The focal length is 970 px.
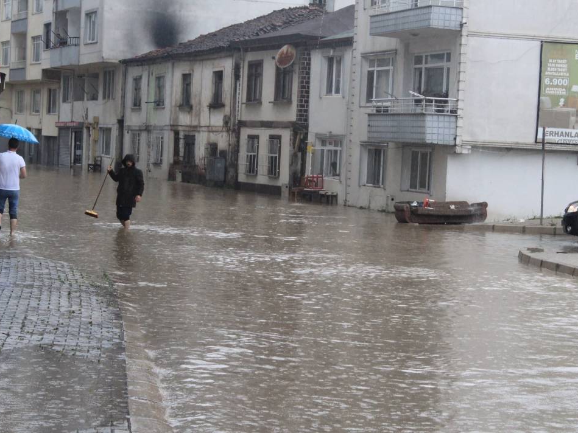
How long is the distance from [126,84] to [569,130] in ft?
101

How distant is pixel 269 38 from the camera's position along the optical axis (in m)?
39.5

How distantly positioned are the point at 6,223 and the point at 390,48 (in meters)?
16.4

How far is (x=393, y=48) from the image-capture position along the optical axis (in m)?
31.9

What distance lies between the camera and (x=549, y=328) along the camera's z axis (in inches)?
397

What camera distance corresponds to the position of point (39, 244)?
52.9 ft

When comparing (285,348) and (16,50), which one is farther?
(16,50)

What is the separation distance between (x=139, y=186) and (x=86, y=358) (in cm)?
1279

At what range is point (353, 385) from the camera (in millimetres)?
7264

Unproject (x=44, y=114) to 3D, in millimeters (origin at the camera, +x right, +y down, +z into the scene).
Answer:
(-16387, -6869, 64563)

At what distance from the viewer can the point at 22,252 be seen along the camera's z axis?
48.2 feet

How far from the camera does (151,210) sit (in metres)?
25.8

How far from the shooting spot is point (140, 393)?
6.36 metres

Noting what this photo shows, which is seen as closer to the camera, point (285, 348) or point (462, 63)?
point (285, 348)

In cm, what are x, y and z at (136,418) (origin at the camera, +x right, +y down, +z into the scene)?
(-90, 119, 566)

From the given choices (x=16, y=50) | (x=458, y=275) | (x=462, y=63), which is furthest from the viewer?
(x=16, y=50)

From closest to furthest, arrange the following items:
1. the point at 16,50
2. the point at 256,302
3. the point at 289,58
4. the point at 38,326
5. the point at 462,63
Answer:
the point at 38,326, the point at 256,302, the point at 462,63, the point at 289,58, the point at 16,50

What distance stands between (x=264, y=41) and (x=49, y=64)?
23.4 meters

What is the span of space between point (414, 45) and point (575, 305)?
20.3 meters

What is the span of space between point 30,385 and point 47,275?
5.40m

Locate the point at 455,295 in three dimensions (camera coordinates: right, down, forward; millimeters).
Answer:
(2115, 1003, 12330)

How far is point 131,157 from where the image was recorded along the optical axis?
64.9 ft

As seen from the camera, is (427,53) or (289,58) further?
(289,58)
